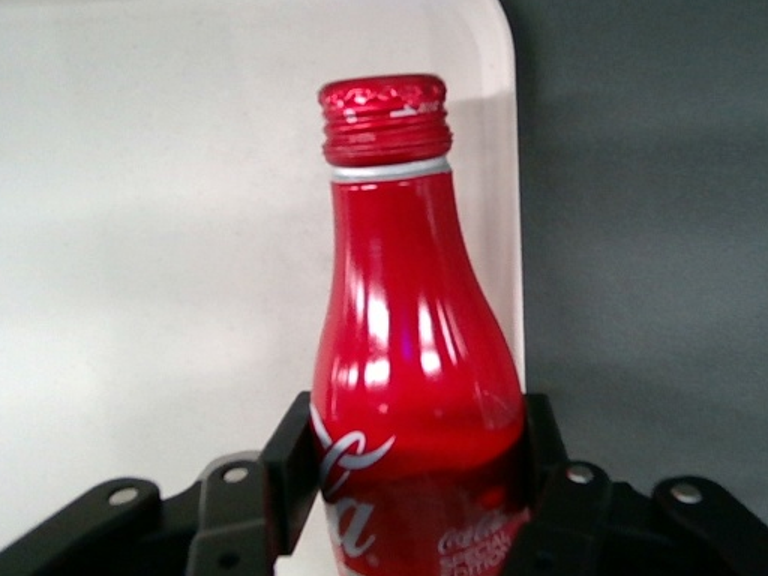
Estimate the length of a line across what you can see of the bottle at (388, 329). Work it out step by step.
Real span: about 3.8 cm
Opposite edges: (323, 332), (498, 326)
Span in the image = sqrt((498 - 323)^2 + (332 - 326)^2) = 175 px
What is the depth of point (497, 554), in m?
0.12
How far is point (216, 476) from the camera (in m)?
0.11
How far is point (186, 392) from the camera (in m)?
0.19
